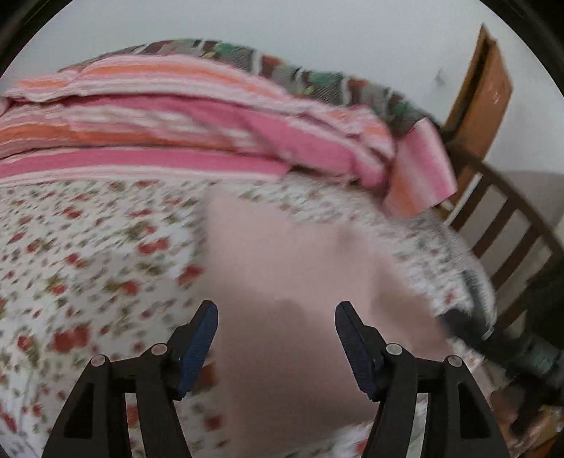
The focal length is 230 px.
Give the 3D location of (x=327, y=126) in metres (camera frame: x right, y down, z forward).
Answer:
(0.109, -0.250, 0.496)

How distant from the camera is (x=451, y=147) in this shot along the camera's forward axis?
570 mm

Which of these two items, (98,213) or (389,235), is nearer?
(98,213)

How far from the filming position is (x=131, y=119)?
0.323 metres

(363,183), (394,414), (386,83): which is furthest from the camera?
(386,83)

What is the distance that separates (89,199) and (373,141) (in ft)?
2.113

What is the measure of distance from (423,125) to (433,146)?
0.068 m

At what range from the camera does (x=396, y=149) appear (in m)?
0.575

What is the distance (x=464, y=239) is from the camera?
0.542 meters

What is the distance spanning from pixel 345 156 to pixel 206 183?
0.344 meters

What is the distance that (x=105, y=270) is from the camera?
0.587ft

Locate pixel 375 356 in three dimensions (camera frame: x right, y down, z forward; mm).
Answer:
(35, 47, 69)

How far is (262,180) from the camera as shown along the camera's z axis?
0.453 m

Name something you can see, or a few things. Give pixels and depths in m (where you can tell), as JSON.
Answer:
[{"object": "door", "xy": [481, 102]}, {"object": "sheet", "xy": [79, 256]}, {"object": "garment", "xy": [290, 285]}, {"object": "wall", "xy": [280, 22]}, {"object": "blanket", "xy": [170, 139], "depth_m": 0.387}, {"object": "cover", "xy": [316, 77], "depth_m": 0.547}]

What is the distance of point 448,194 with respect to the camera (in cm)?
48.4

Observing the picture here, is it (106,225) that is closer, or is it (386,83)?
(106,225)

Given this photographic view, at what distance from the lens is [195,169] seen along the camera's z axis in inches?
15.54

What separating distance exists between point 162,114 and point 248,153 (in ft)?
0.675
